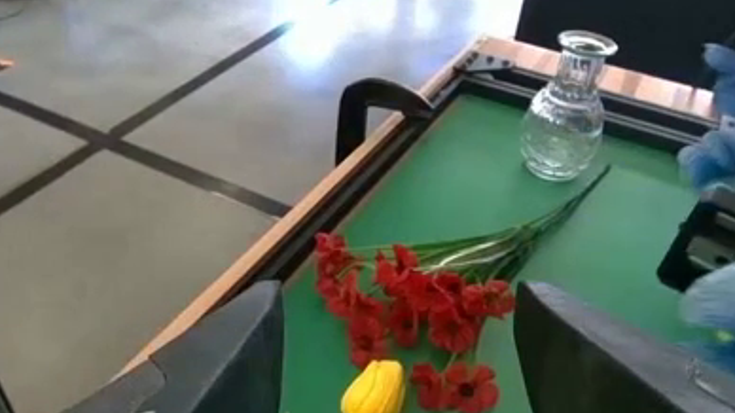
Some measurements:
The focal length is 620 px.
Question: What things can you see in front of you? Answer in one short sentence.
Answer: I can see a bunch of red flowers, a yellow tulip and a clear glass vase on a green surface, with a black handle-like object at its edge and something blue and black at the right.

Question: what depth is the yellow tulip @ (374, 398) at
Report lengths in m. Format: JSON
Answer: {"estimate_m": 0.37}

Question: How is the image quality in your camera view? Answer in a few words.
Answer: Slightly blurry, with bright floor glare.

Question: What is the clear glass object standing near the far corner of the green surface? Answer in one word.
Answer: Vase

